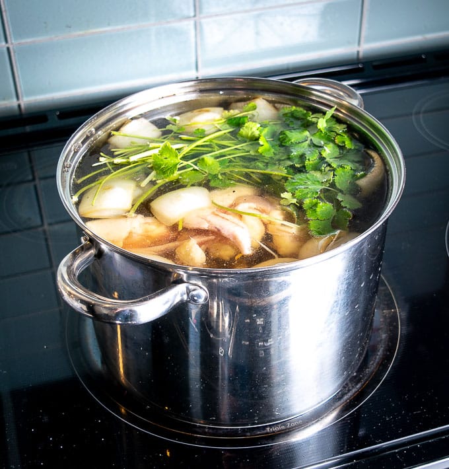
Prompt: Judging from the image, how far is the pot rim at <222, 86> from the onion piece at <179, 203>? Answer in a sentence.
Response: The vector from the pot rim at <222, 86> to the onion piece at <179, 203> has a length of 161 mm.

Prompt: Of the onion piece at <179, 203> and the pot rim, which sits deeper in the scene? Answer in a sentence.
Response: Comparing the pot rim and the onion piece at <179, 203>, the more distant object is the pot rim.

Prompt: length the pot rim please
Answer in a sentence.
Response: The maximum extent of the pot rim is roughly 284 mm.

